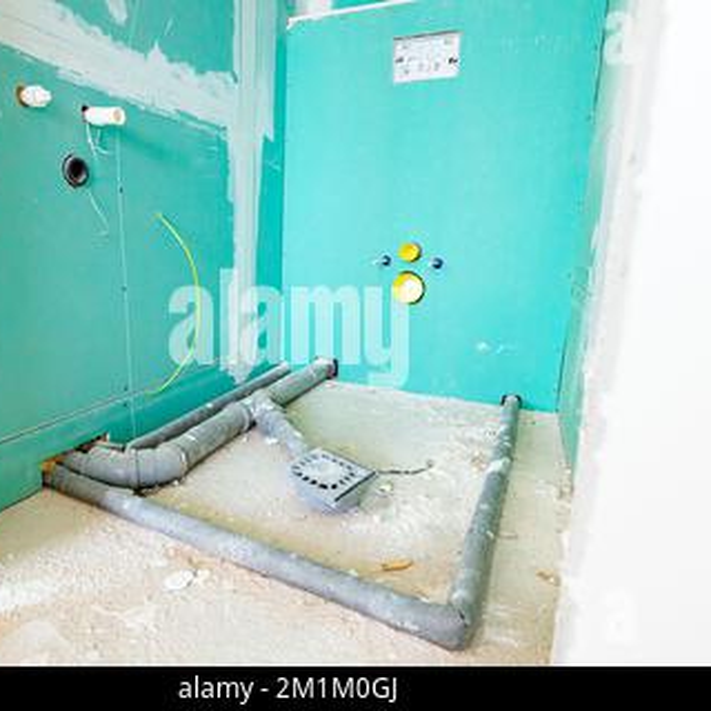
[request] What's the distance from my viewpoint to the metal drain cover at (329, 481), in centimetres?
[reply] 117.5 cm.
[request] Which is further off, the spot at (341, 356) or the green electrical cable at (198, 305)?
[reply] The spot at (341, 356).
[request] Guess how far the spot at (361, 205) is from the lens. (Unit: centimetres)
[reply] 190.9 cm.
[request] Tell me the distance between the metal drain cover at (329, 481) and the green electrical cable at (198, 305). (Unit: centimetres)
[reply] 66.6 cm.
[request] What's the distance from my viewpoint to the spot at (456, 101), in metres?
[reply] 1.735 m.
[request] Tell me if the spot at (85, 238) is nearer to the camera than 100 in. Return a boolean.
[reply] True
